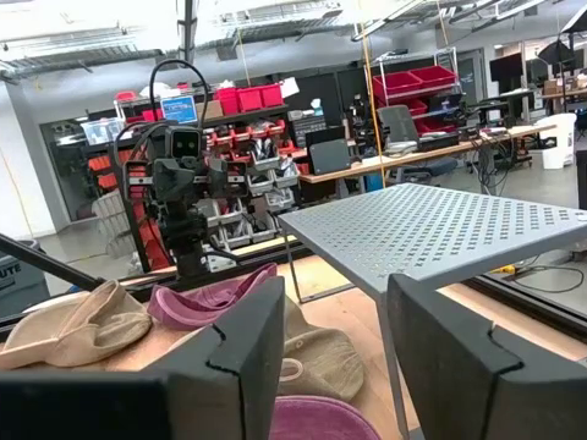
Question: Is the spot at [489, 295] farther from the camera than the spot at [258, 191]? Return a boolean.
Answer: false

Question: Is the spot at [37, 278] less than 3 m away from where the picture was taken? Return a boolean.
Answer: true

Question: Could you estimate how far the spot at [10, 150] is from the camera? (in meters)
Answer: 4.84

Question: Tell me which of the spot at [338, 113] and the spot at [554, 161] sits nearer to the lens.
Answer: spot at [554, 161]

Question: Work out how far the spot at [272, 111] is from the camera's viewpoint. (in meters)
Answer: 2.37

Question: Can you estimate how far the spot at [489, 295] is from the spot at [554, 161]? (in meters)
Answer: 4.50

